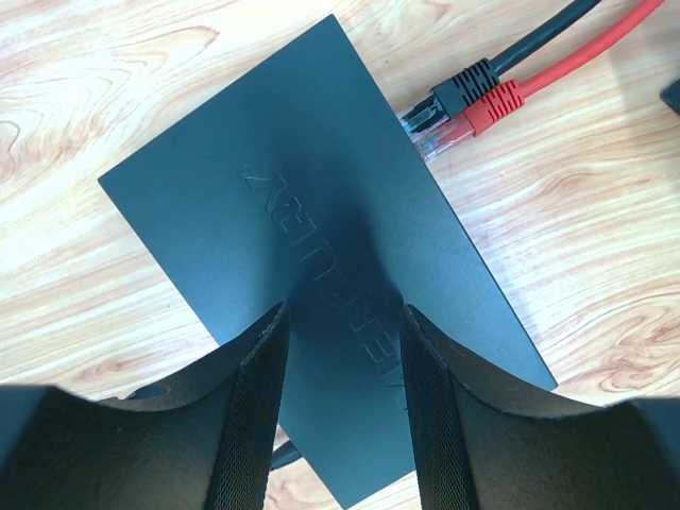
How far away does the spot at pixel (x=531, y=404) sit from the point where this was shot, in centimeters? Close to 6.6 centimeters.
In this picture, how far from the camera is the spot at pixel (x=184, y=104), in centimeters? Looks like 16.3 centimeters.
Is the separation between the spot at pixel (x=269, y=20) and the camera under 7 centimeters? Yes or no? No
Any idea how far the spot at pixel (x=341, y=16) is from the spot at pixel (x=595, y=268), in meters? Just about 0.147 meters.
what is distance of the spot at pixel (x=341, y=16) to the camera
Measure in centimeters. Approximately 15.9 centimeters.
